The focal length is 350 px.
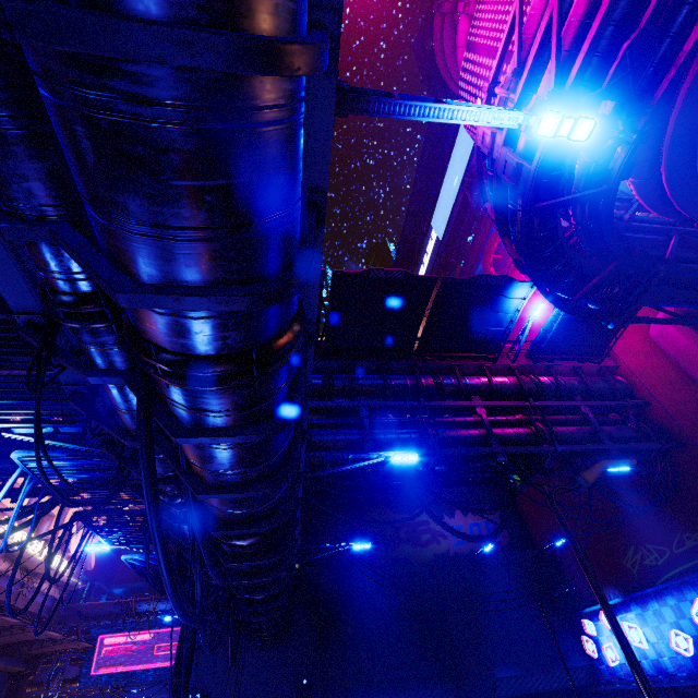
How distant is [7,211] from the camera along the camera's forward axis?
3096 mm

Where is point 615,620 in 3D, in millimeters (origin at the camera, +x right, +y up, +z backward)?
(3441, -3498, -4504)

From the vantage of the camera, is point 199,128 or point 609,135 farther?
point 609,135

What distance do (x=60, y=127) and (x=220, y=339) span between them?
176 cm

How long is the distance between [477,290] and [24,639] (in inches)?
1347

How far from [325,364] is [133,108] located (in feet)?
45.1

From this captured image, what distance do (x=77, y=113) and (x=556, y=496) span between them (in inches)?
1052

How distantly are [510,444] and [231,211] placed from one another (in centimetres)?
1453

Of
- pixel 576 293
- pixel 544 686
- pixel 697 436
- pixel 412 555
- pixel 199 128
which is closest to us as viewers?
pixel 199 128

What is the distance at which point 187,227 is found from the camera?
2406 mm

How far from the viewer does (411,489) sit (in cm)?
1290

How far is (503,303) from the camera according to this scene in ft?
48.5

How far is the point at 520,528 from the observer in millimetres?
25234

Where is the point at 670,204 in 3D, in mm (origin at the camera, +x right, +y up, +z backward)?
(9448, 4251, -10266)

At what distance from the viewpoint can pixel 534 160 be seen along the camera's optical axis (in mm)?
8359

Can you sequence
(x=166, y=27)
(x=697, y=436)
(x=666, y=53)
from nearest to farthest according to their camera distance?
(x=166, y=27)
(x=666, y=53)
(x=697, y=436)

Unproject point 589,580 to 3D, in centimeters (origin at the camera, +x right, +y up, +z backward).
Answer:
(336, -324, -488)

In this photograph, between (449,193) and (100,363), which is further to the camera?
(449,193)

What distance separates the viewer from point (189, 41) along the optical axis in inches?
64.7

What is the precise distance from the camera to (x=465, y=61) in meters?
15.7

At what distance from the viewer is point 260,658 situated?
54.9ft

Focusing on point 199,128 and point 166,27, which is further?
point 199,128

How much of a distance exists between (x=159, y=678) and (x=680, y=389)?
43873 millimetres
